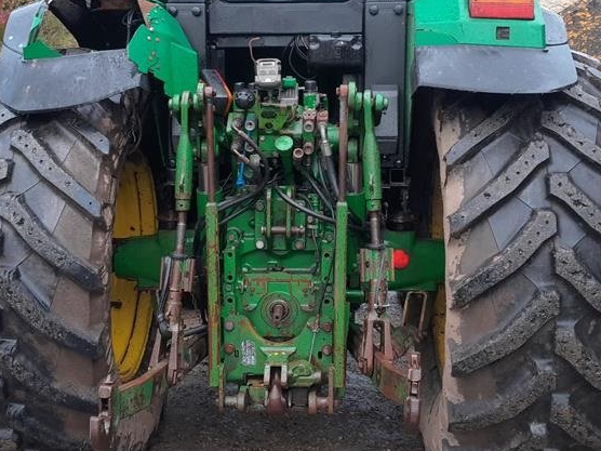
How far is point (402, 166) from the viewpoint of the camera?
309cm

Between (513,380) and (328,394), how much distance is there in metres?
0.57

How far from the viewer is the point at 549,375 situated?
244cm

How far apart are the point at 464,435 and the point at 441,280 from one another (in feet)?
2.53

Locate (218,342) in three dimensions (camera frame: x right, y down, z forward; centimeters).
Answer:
(-25, 36, 274)

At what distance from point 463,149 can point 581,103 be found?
1.43 feet

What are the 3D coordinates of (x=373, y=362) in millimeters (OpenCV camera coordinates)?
(221, 414, 2682)

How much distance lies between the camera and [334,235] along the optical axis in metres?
2.80

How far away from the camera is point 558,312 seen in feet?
7.97

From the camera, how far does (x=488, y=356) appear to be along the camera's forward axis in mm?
2449

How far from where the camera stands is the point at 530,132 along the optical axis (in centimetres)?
262

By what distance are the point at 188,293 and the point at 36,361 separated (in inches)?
20.7

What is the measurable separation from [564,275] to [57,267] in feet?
4.62

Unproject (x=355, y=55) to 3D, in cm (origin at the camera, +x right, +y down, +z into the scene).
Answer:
(19, -60, 304)

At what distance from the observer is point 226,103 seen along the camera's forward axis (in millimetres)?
2709

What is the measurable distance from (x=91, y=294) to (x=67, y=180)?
339mm

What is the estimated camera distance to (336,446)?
132 inches

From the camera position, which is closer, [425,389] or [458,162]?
[458,162]

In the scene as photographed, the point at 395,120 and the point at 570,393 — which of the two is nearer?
the point at 570,393

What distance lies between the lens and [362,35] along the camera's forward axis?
120 inches
